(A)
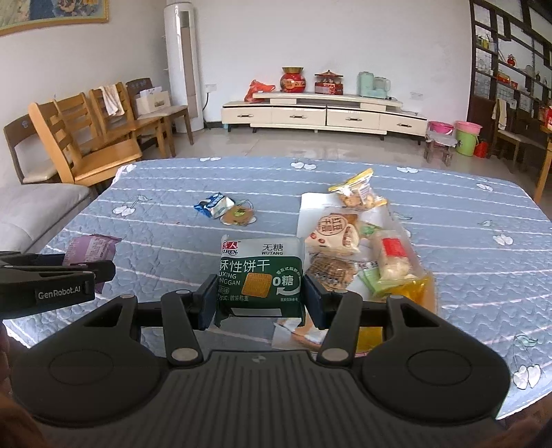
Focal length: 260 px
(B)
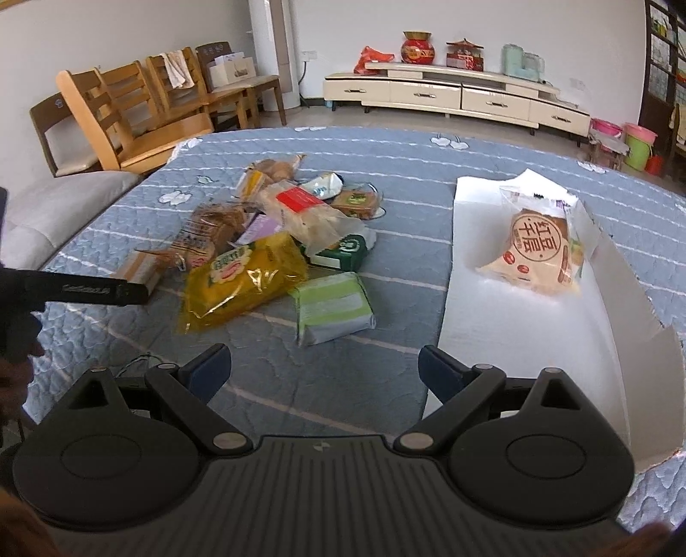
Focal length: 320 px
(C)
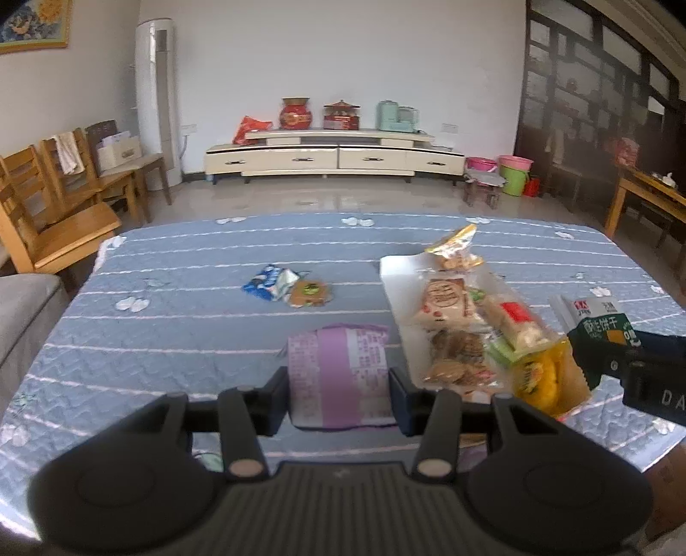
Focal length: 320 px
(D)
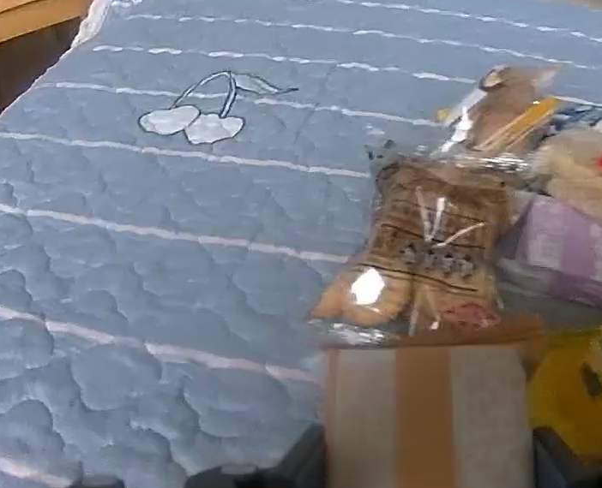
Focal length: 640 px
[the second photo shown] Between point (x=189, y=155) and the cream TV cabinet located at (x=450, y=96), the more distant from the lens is the cream TV cabinet located at (x=450, y=96).
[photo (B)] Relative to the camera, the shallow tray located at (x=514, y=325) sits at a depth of 0.22m.
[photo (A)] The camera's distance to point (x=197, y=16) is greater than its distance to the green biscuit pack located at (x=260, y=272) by 2.05m.
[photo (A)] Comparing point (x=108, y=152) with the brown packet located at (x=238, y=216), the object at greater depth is point (x=108, y=152).
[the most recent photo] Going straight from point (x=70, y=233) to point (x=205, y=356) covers 0.10m.
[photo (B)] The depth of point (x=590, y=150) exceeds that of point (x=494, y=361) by 1.36m.
